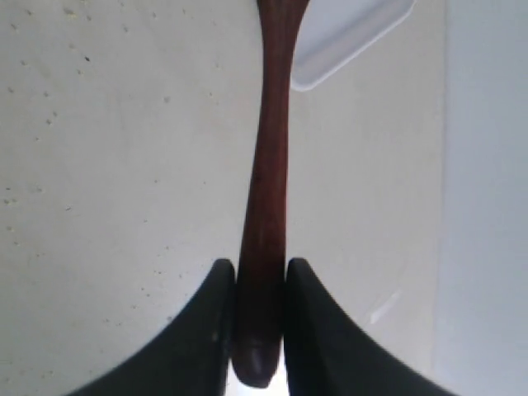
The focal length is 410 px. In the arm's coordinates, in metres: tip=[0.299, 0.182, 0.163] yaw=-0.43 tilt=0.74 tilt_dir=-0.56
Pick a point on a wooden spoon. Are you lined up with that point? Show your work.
Wooden spoon: at (266, 164)
Where the gripper would land if it went straight down: (56, 135)
Offset right in the image ~ 0.007 m
Offset up in the image ~ 0.036 m, after correcting for the viewing angle (in raw pixels, the point is below the landing spot)
Image right, in the arm's axes = (cos(yaw), sin(yaw)) = (cos(-0.43), sin(-0.43)) = (0.909, -0.417)
Image up, in the arm's axes = (-sin(yaw), cos(yaw)) = (0.417, 0.909)
Move = offset right * image right + offset up * image up = 0.007 * (0.909, -0.417) + 0.036 * (0.417, 0.909) = (0.021, 0.030) m
Goal = tip + move = (0.299, 0.182) + (0.021, 0.030) = (0.320, 0.212) m
Length of the move = sqrt(0.021**2 + 0.030**2) = 0.037 m
Lined up (within 0.02 m)? 0.037 >= 0.02, so no
